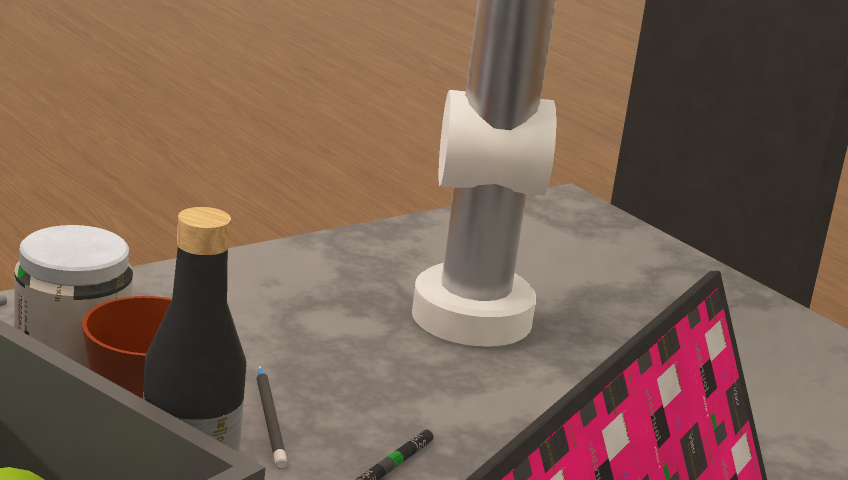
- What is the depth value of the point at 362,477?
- Roughly 1.06 meters.
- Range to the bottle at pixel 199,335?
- Estimated at 0.89 meters.
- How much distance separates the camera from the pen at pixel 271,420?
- Its depth is about 1.12 meters.
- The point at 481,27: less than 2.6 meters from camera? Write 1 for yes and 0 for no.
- 1
